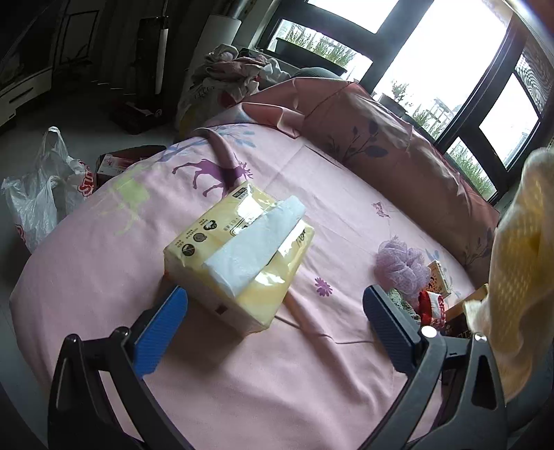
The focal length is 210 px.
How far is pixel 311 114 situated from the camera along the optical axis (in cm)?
51.7

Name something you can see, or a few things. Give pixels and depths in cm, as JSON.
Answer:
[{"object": "purple bath pouf", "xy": [402, 263], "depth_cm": 27.9}, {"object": "yellow tissue pack", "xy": [239, 249], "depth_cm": 14.3}]

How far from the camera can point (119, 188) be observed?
0.190 metres

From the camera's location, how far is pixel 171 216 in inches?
7.86

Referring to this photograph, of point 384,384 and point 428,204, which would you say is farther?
point 428,204

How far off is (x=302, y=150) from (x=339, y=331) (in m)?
0.371

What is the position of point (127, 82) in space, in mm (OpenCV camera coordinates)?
(-1000, -960, 891)

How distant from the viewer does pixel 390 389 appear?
170 mm

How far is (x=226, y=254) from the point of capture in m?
0.134

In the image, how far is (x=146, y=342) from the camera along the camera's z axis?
6.3cm

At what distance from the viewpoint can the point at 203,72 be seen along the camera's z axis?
0.450 m

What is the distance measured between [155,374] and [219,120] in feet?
1.493

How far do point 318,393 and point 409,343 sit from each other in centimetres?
14.1

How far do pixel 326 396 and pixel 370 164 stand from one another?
0.551m

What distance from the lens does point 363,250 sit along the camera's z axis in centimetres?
31.7

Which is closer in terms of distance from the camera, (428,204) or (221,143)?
(221,143)

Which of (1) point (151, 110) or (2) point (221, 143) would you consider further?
(1) point (151, 110)

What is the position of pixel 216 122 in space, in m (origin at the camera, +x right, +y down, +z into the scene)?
(-0.132, -0.228, 0.409)
